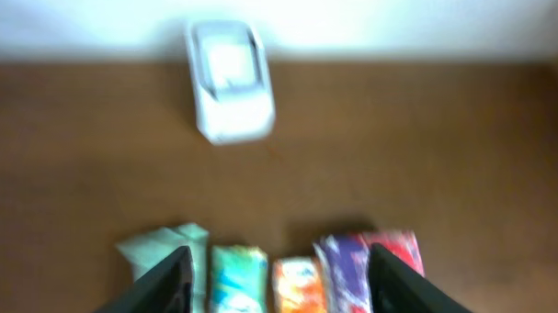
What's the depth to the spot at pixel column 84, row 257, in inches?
Looks like 12.1 in.
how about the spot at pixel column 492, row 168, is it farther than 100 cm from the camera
Nope.
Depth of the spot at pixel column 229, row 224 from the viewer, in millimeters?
357 mm or so.
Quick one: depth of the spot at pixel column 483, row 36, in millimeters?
It's roughly 555 mm from the lens.
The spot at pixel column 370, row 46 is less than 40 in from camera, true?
Yep.
